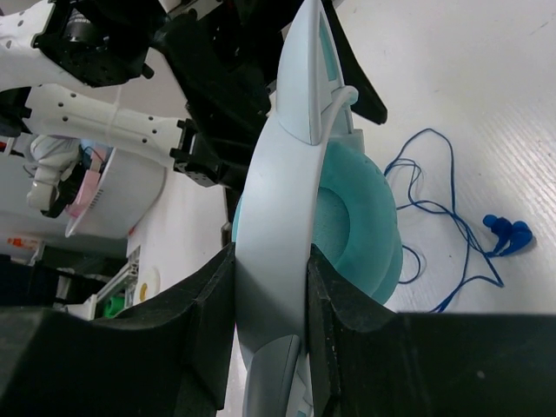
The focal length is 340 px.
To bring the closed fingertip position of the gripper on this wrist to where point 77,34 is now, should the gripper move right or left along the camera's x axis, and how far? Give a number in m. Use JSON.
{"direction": "left", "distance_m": 0.158}

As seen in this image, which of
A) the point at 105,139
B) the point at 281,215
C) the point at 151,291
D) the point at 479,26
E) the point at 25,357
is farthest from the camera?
the point at 151,291

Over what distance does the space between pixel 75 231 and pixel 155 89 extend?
431 mm

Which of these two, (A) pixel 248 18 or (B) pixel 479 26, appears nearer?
(A) pixel 248 18

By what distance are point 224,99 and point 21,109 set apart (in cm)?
38.1

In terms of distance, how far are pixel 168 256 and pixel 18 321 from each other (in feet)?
2.583

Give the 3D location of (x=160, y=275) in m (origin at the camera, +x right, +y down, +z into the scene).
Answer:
(-0.286, 0.159, 0.775)

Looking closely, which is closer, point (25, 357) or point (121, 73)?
point (25, 357)

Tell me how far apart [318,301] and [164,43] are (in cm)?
15.0

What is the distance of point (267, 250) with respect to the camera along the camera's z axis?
0.386 ft

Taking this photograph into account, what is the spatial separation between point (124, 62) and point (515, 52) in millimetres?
365

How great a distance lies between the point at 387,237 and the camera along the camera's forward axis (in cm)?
17.5

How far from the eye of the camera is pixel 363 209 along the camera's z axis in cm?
17.5

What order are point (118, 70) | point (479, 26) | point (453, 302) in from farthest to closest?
1. point (479, 26)
2. point (453, 302)
3. point (118, 70)

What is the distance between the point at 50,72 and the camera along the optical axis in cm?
31.3

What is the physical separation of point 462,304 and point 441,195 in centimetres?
10.8

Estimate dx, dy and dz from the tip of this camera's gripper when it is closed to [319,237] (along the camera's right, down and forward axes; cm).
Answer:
(2.3, -0.3, 2.7)

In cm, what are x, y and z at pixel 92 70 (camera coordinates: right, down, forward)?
(-16.6, -11.6, 29.0)

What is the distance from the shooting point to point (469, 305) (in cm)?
29.9

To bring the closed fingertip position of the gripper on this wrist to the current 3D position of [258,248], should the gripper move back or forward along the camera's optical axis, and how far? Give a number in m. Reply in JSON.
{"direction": "back", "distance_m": 0.030}

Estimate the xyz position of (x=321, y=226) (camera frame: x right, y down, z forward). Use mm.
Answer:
(18, 10, 176)

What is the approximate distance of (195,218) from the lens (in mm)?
730

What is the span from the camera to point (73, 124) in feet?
1.488

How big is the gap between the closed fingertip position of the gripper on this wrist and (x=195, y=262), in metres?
0.561

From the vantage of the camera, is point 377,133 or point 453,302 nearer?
point 453,302

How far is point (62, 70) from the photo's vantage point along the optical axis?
0.306 meters

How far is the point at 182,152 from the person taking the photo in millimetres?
490
